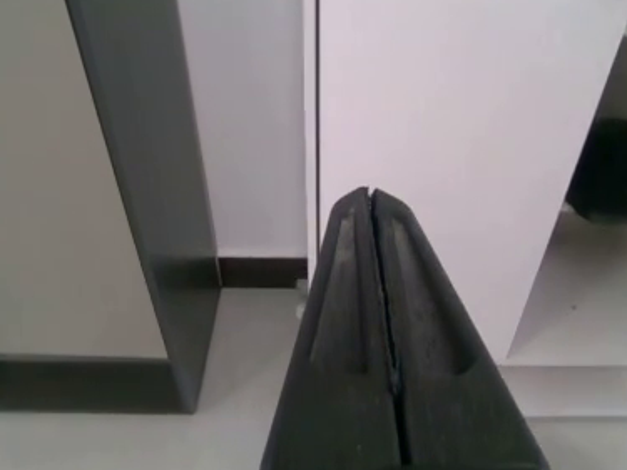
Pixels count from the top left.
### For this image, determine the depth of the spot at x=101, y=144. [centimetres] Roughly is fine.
46 cm

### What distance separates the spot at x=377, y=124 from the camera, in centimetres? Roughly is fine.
44 cm

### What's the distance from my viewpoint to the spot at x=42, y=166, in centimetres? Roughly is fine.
48 cm

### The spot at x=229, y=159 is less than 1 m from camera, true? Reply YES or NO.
YES

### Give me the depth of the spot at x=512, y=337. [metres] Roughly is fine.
0.62 m

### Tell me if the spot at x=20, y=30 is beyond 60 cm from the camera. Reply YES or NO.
NO

